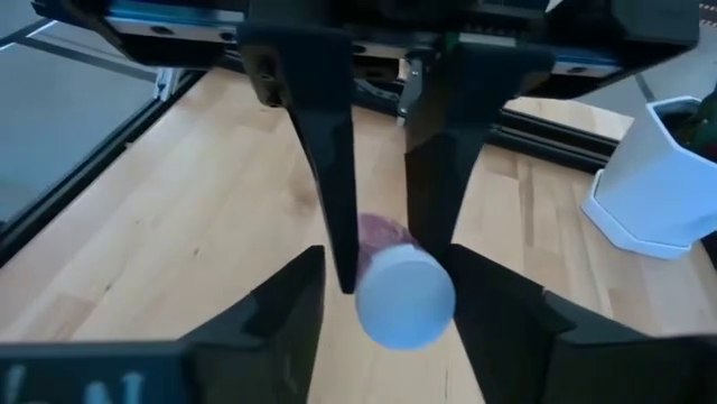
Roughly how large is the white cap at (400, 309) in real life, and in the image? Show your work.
Real size: about 2.7 cm
Opposite edges: (381, 344), (430, 256)
Size in the image = sqrt((430 - 381)^2 + (344 - 256)^2) = 101 px
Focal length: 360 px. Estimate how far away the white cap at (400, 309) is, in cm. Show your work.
Depth = focal length * real size / size in the image = 360 * 2.7 / 101 = 9.6 cm
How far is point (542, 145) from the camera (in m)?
0.522
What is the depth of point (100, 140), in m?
0.416
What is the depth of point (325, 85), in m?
0.097
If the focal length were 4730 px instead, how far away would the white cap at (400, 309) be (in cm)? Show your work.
Depth = focal length * real size / size in the image = 4730 * 2.7 / 101 = 126.4 cm
